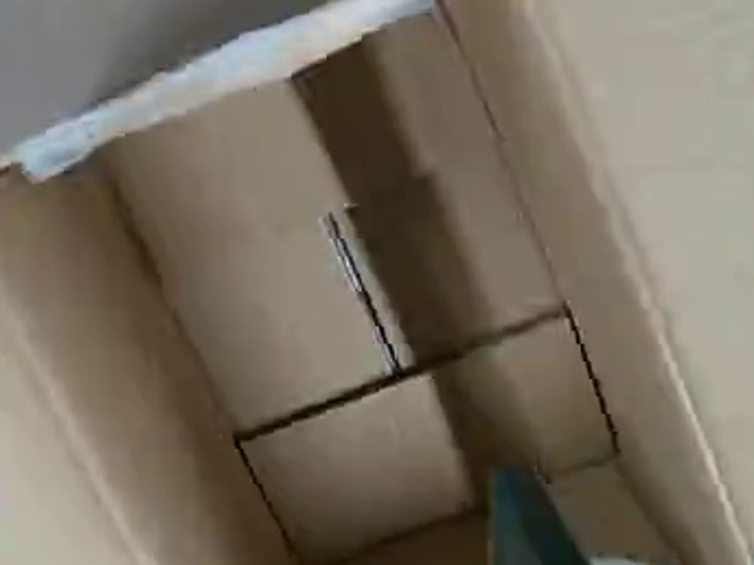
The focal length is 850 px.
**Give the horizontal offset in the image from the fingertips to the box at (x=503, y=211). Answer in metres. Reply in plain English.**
The lateral offset of the box at (x=503, y=211) from the gripper fingertips is 0.14 metres to the right.

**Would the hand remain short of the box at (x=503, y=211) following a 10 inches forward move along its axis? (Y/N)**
Y.

